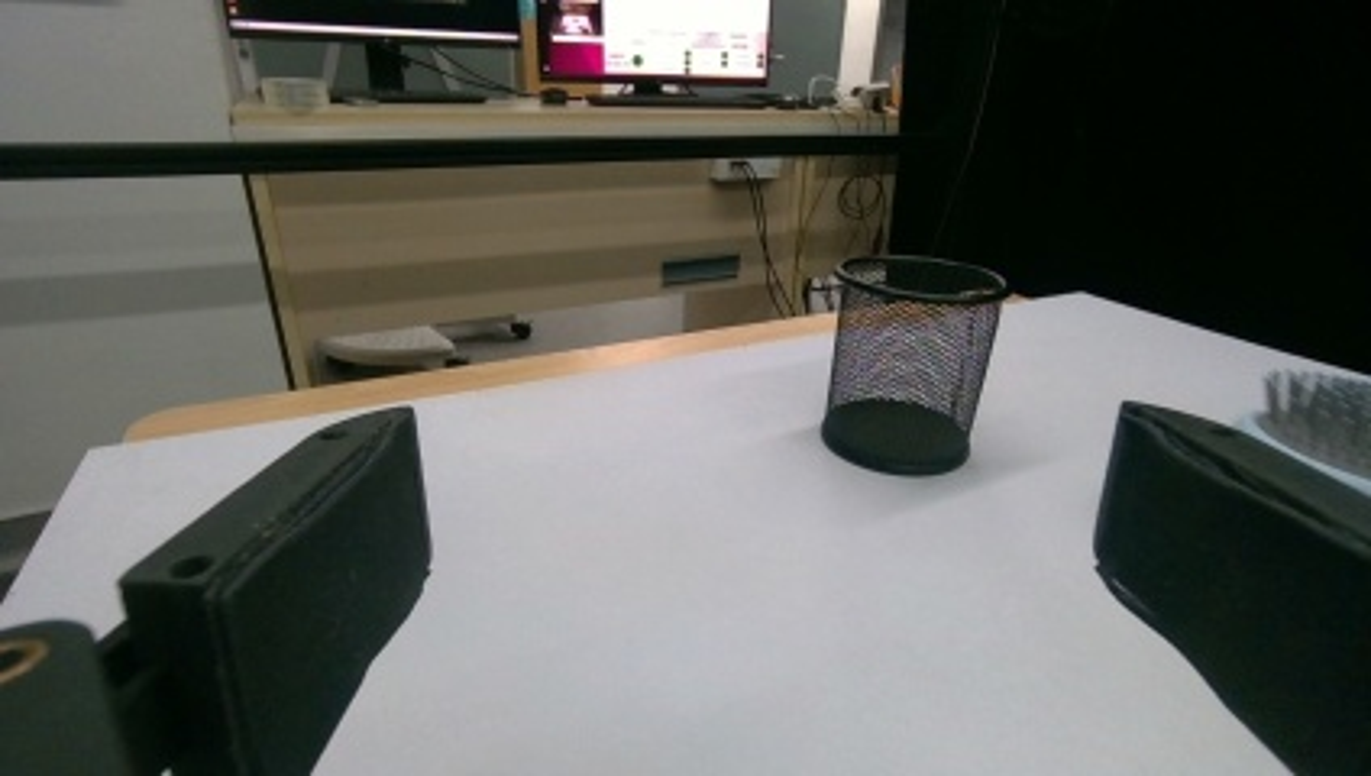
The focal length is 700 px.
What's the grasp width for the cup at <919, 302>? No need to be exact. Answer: roughly 7 centimeters
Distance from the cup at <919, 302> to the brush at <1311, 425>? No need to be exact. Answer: roughly 30 centimeters
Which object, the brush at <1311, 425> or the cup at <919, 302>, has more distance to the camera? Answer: The brush sits farther back.
